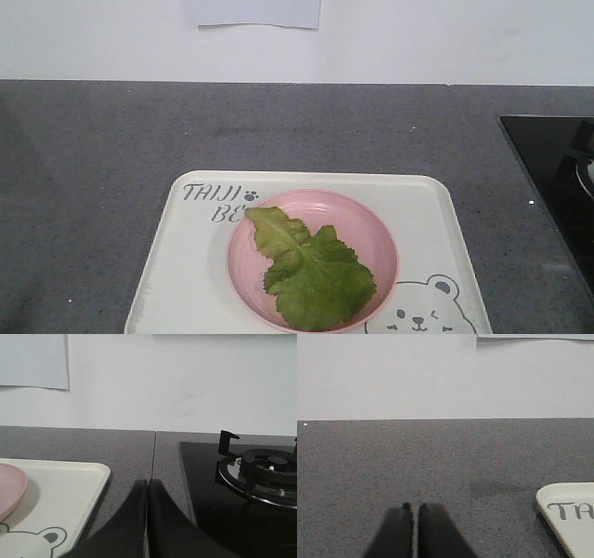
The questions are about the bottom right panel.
Q: How much distance separates the camera from the surface at (454,519)? I need it in centimeters. Number only.
A: 40.9
Q: Does the surface at (353,371) appear deeper in the image than the surface at (570,479)? Answer yes or no.
A: Yes
Q: Tell me how far into the scene the surface at (326,374) sits, measured from the camera. I need it in centimeters. Number only.
A: 63.5
